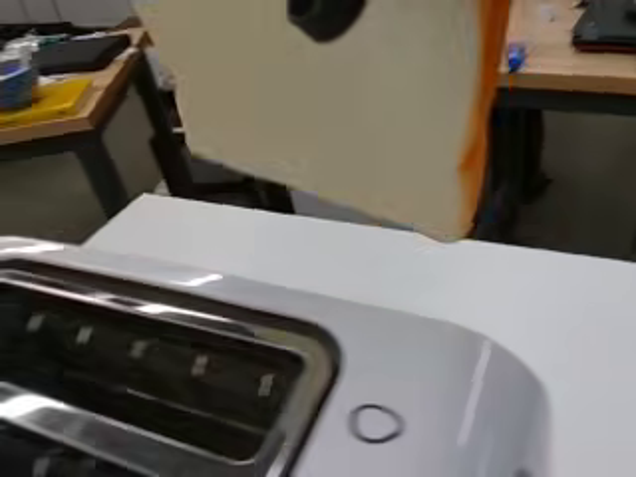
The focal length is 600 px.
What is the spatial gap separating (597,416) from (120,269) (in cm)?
32.1

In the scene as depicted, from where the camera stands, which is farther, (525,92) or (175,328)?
(525,92)

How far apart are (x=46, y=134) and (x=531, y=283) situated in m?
1.032

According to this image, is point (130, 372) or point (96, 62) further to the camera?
point (96, 62)

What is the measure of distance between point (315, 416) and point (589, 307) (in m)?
0.375

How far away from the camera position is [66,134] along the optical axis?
119.1cm

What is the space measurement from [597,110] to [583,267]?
620 millimetres

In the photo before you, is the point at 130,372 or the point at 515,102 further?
the point at 515,102

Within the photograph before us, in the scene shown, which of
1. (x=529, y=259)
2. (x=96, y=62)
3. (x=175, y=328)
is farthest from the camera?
(x=96, y=62)

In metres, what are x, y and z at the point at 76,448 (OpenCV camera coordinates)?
(-0.066, 0.057, 0.164)

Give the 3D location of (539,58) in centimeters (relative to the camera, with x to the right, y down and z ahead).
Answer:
(38.3, -31.6, 106.5)

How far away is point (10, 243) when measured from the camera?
9.83 inches

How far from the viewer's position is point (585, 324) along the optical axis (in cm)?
45.5

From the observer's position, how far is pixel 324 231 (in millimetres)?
601

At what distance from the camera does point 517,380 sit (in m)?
0.164

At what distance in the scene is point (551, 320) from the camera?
1.521 feet

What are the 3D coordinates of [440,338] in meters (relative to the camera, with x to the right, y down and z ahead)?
(0.033, 0.028, 0.169)

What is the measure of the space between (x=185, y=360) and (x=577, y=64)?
1.001 m

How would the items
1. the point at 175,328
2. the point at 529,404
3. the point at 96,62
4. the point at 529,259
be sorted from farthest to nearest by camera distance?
the point at 96,62 → the point at 529,259 → the point at 175,328 → the point at 529,404

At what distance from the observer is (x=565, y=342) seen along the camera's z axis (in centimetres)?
44.5

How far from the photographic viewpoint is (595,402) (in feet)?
1.318

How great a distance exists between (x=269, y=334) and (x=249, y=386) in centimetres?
2.1

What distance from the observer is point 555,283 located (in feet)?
1.621
